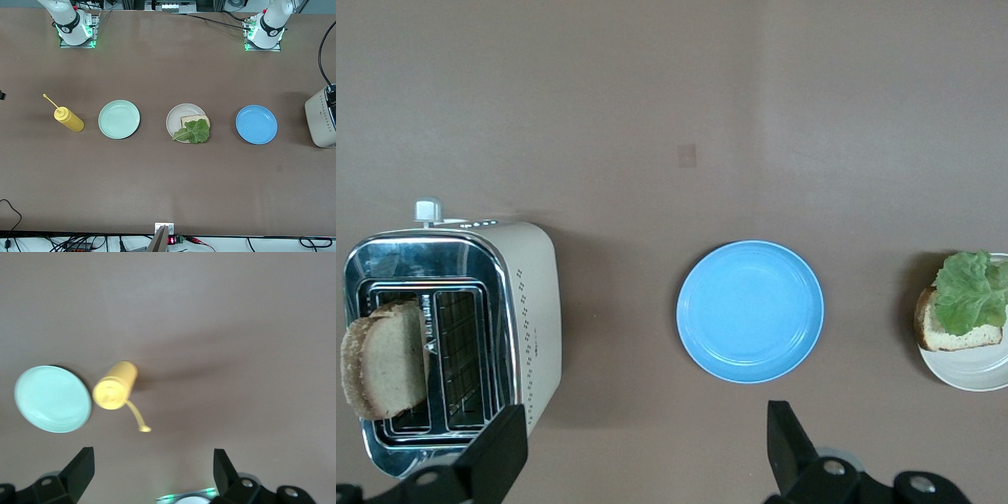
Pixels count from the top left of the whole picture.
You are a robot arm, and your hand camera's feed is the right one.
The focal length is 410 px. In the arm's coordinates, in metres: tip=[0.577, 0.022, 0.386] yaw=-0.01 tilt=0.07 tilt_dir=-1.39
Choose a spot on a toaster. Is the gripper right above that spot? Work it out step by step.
Toaster: pixel (532, 315)
Where the gripper would land: (664, 256)
Offset right in the image ≈ -0.139 m
Offset up in the image ≈ -0.040 m
Image right, in the arm's axes = (cos(yaw), sin(yaw)) = (cos(-0.01), sin(-0.01)) = (1.000, -0.010)
Image up, in the arm's axes = (-sin(yaw), cos(yaw)) = (0.010, 1.000)
Move = offset right × image right + offset up × image up = -0.139 × (1.000, -0.010) + (-0.040) × (0.010, 1.000) = (-0.139, -0.039) m
New position = tip + move = (0.577, 0.022) + (-0.139, -0.039) = (0.438, -0.017) m
Length of the move = √((-0.139)² + (-0.039)²) = 0.144 m
Lined up (within 0.02 m)? 0.144 ≥ 0.02, so no
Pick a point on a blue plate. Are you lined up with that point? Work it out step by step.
Blue plate: pixel (751, 311)
Where the gripper would land: (664, 256)
Offset right in the image ≈ 0.119 m
Offset up in the image ≈ -0.078 m
Image right, in the arm's axes = (cos(yaw), sin(yaw)) = (cos(-0.01), sin(-0.01)) = (1.000, -0.010)
Image up, in the arm's axes = (-sin(yaw), cos(yaw)) = (0.010, 1.000)
Move = offset right × image right + offset up × image up = 0.119 × (1.000, -0.010) + (-0.078) × (0.010, 1.000) = (0.118, -0.079) m
New position = tip + move = (0.577, 0.022) + (0.118, -0.079) = (0.695, -0.057) m
Length of the move = √(0.118² + (-0.079)²) = 0.142 m
Lined up (within 0.02 m)? 0.142 ≥ 0.02, so no
